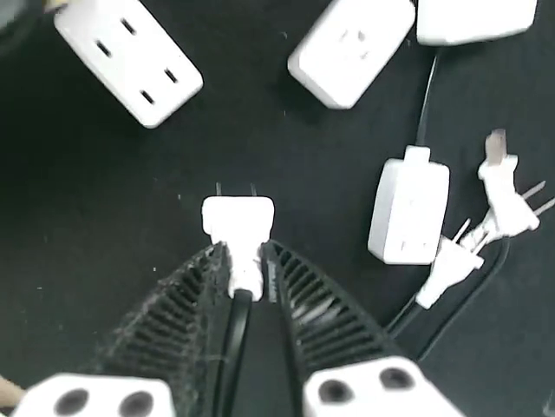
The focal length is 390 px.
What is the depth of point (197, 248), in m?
0.191
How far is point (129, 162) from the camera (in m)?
0.172
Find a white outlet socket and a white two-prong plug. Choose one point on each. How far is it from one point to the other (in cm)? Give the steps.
White outlet socket: pixel (130, 61), depth ≈ 14.5 cm
White two-prong plug: pixel (238, 221), depth ≈ 13.4 cm
Offset in the image plane ≈ 7.1 cm
Depth offset = 14.5 - 13.4 = 1.1 cm
Straight-line distance = sqrt(offset in the image plane^2 + depth offset^2) = sqrt(7.1^2 + 1.1^2) = 7.2 cm
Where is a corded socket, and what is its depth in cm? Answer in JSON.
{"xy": [408, 213], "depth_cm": 19.0}
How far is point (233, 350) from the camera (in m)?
0.111
